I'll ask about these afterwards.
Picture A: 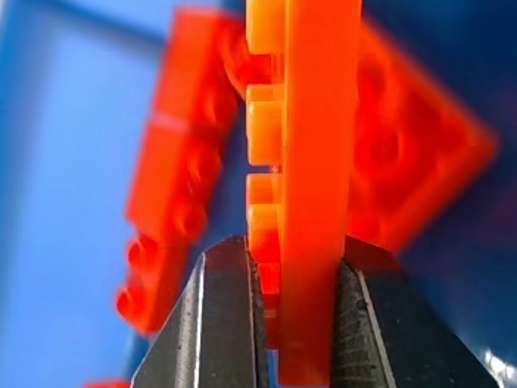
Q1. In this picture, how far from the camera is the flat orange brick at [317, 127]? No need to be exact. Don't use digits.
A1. eight centimetres

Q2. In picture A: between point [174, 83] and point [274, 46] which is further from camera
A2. point [174, 83]

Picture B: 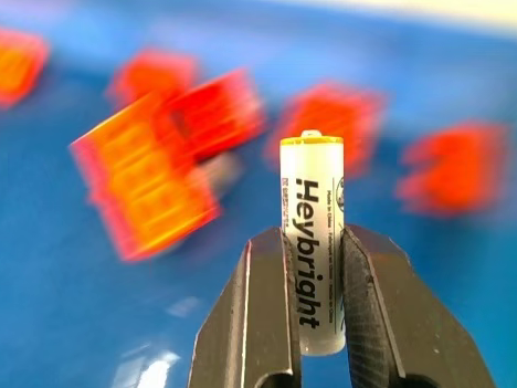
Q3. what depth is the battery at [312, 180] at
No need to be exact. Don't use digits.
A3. nine centimetres

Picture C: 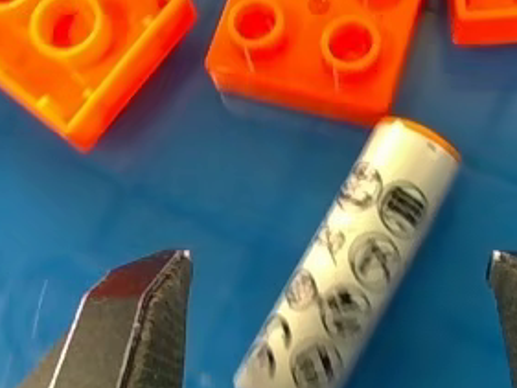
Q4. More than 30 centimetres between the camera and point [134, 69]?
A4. no

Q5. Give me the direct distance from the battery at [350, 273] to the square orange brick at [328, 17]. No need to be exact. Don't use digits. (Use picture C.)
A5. five centimetres

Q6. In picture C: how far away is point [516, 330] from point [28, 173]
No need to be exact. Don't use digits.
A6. ten centimetres

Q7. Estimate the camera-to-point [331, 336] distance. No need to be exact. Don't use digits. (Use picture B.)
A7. ten centimetres

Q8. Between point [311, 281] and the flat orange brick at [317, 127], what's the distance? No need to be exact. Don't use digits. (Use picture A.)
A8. two centimetres

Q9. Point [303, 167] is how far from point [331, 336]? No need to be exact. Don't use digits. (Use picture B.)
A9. four centimetres

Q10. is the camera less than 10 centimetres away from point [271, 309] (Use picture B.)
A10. yes

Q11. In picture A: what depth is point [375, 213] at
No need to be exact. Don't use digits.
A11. twelve centimetres

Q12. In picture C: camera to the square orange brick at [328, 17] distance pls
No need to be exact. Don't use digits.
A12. thirteen centimetres

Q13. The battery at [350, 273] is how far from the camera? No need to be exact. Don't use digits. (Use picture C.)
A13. twelve centimetres

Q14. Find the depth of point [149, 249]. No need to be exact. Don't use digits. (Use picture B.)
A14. nineteen centimetres

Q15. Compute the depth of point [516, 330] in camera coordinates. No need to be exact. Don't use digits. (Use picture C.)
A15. ten centimetres

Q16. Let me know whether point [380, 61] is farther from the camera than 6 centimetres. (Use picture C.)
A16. yes

